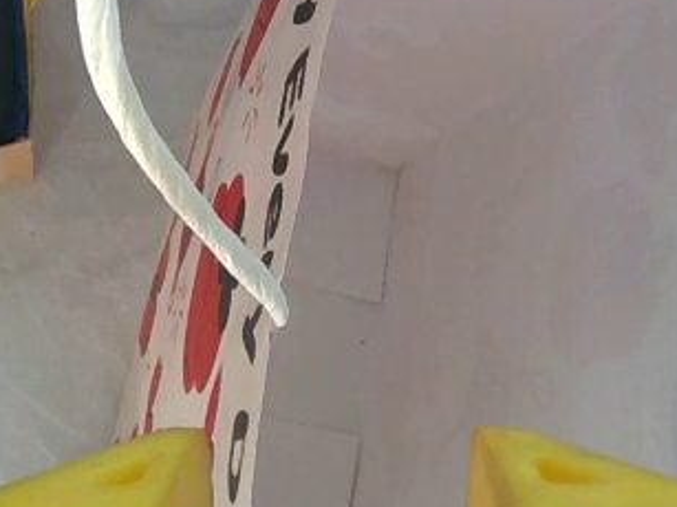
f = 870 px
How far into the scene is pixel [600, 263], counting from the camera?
That's 0.259 m.
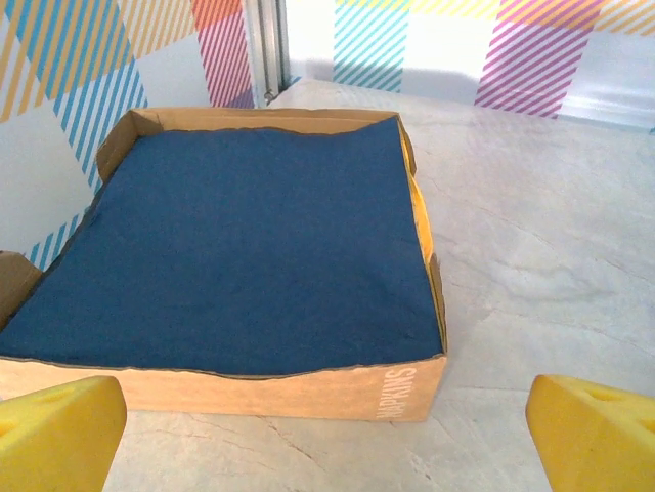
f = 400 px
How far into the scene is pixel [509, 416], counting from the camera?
That's 0.191 m.
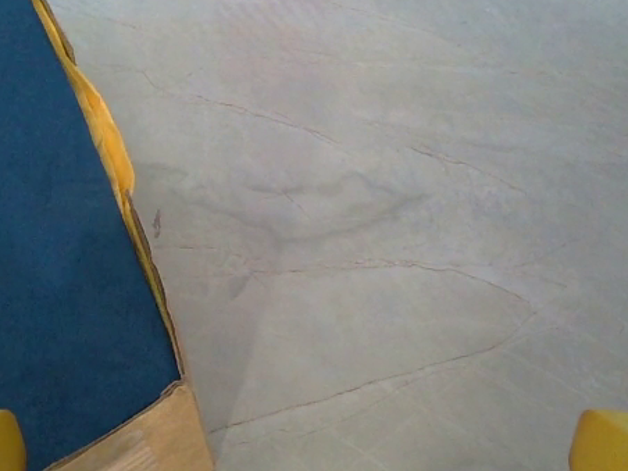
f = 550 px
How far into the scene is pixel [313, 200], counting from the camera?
That's 0.216 m.
